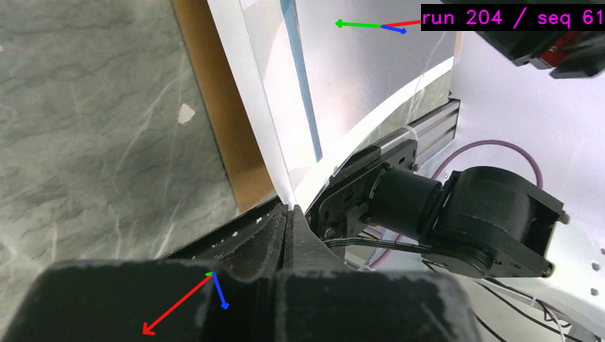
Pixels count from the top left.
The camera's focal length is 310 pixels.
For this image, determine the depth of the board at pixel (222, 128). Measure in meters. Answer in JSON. {"result_m": 0.170}
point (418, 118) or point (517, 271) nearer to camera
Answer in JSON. {"result": "point (517, 271)"}
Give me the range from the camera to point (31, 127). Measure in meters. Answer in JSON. {"result_m": 0.110}
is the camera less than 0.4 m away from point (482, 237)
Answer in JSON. {"result": true}
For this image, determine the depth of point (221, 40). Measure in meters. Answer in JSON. {"result_m": 0.155}
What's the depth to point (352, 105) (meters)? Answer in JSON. {"result_m": 0.265}
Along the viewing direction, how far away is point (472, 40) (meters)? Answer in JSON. {"result_m": 0.459}
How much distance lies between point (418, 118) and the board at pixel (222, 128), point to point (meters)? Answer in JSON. {"result_m": 0.314}
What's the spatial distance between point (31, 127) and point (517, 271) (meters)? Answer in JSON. {"result_m": 0.297}
